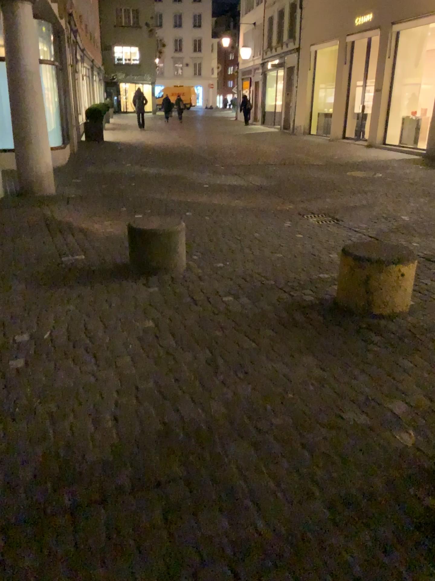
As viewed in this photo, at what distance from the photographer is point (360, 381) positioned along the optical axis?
246cm

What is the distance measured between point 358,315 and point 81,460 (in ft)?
6.86

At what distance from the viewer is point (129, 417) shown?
2.15m

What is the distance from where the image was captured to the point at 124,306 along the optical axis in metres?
3.36

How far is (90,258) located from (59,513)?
9.88 feet

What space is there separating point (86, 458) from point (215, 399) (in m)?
0.65

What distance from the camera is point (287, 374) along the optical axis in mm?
2512

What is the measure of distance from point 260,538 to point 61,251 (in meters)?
3.66

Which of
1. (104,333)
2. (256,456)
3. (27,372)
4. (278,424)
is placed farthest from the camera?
(104,333)

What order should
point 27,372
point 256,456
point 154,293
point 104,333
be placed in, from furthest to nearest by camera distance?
point 154,293, point 104,333, point 27,372, point 256,456

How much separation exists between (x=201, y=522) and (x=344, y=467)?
0.60m

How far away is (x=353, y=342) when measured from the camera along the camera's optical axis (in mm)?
2898

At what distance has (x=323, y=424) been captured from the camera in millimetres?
2105

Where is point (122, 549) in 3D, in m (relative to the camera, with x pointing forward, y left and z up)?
(1.50, 0.29, -0.82)

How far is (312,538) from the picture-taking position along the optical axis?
5.04ft

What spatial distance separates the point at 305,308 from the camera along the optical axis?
3381mm

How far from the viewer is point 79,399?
7.50 ft

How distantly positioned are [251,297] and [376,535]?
7.05 feet

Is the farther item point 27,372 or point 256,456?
point 27,372

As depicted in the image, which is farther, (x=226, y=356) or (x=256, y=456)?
(x=226, y=356)

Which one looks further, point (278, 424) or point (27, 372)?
point (27, 372)

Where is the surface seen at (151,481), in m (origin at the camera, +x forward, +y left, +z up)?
(1.78, 0.24, -0.73)

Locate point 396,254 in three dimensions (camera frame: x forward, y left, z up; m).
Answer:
(3.27, -1.22, 0.20)
